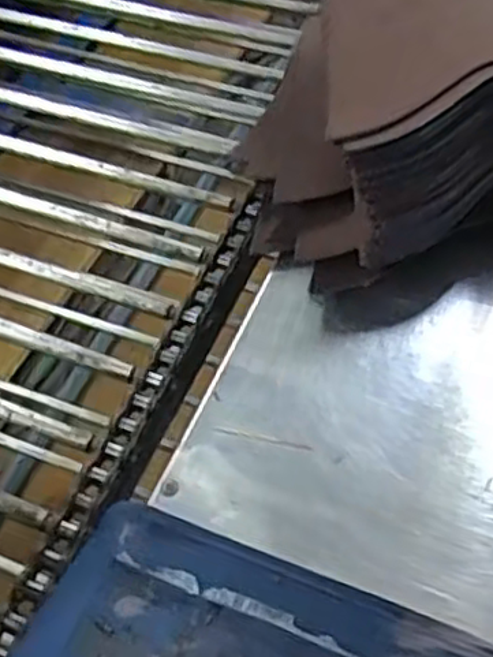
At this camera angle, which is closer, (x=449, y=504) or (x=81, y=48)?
(x=449, y=504)

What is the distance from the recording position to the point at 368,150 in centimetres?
52.1

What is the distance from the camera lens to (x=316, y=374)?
556mm

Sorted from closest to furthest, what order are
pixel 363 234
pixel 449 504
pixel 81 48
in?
pixel 449 504 → pixel 363 234 → pixel 81 48

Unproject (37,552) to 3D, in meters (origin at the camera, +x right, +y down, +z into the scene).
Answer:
(-0.121, 0.129, 0.505)

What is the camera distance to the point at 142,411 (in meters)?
0.563

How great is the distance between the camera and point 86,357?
59.2 centimetres

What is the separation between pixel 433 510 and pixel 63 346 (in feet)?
0.891

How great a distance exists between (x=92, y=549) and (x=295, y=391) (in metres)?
0.157

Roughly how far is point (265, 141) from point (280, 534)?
0.960ft

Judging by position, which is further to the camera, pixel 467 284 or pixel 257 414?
pixel 467 284

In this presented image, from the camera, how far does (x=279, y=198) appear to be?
0.609m

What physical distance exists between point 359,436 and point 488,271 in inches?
6.38

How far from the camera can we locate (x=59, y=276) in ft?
2.104

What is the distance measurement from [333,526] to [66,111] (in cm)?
46.0

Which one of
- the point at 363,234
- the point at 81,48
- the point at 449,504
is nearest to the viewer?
the point at 449,504

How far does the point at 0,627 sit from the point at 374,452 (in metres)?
0.236

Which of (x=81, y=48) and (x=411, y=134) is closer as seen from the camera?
(x=411, y=134)

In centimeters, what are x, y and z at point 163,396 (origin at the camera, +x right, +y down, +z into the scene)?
(-5.5, 4.4, 56.8)

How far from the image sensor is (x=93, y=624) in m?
0.461

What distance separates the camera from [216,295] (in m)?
0.616

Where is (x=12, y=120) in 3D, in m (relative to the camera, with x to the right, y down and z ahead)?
(-0.215, -0.192, 0.772)

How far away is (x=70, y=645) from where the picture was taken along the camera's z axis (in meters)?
0.456
